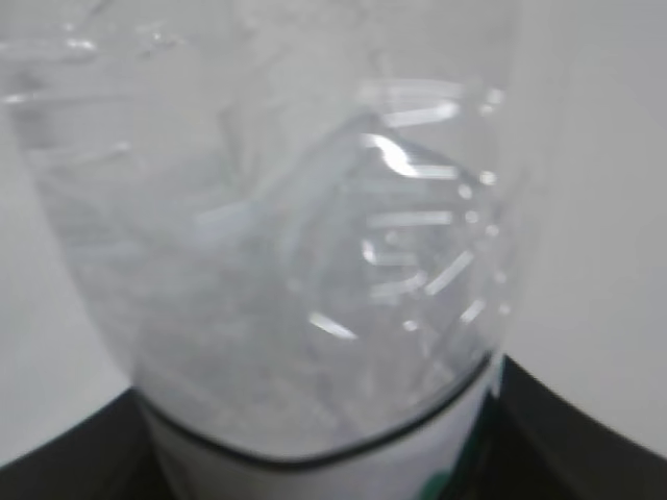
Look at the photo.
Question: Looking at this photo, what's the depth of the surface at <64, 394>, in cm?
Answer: Approx. 27.5 cm.

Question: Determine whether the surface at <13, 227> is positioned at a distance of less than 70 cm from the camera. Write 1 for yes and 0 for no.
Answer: 1

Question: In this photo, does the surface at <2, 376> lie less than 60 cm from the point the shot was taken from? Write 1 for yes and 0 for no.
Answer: 1

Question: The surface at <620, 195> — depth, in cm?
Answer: Approx. 34.2 cm.

